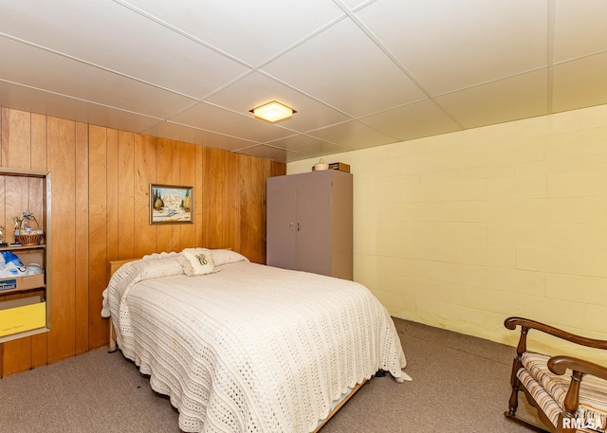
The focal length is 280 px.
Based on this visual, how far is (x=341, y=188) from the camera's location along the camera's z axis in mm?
3869

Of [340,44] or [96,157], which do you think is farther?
[96,157]

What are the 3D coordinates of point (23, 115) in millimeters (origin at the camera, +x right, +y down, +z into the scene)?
(-2505, -907, 2490)

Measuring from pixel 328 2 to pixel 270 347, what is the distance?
1.74 m

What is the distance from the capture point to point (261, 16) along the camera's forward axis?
1.37 m

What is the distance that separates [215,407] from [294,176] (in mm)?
3104

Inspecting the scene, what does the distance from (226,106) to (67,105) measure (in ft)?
4.35

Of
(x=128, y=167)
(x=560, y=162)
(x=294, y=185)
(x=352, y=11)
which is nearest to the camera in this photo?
(x=352, y=11)

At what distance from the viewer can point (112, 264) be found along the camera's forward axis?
288 cm

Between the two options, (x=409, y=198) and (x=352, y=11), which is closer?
(x=352, y=11)

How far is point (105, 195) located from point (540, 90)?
162 inches

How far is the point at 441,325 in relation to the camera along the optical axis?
336 cm

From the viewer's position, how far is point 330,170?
3730mm

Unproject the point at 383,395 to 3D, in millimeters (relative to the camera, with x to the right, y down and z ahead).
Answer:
(613, 1371, 2131)

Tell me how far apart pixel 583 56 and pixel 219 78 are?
2.33 m

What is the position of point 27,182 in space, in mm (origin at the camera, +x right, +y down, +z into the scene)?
(-2569, -318, 2598)

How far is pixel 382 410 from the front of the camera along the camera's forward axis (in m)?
1.97

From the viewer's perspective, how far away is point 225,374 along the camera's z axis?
1428 millimetres

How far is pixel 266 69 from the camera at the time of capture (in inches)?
72.6

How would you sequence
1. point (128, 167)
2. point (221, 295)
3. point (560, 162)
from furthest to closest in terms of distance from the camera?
point (128, 167) → point (560, 162) → point (221, 295)

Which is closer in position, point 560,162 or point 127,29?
point 127,29

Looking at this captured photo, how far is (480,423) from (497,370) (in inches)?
32.1

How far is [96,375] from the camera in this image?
94.7 inches
